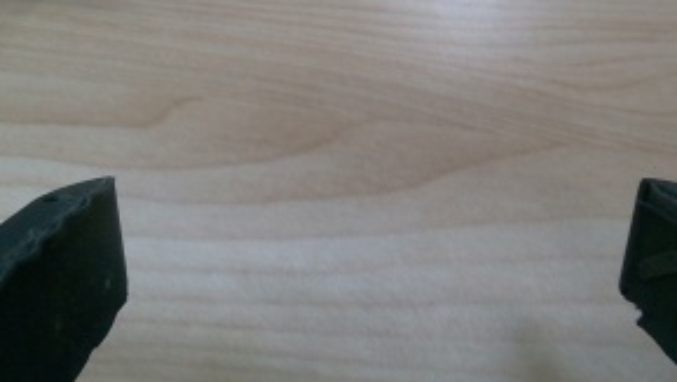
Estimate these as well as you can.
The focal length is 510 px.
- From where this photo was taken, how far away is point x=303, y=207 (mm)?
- It's 138mm away.
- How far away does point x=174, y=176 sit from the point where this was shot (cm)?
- The camera is 14.3cm from point x=174, y=176.
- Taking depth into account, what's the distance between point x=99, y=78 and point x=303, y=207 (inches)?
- Just about 3.3in.
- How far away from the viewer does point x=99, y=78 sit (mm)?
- Its depth is about 162mm.
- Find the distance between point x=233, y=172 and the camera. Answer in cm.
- That's 14.3cm.
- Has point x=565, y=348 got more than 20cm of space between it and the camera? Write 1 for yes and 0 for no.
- 0
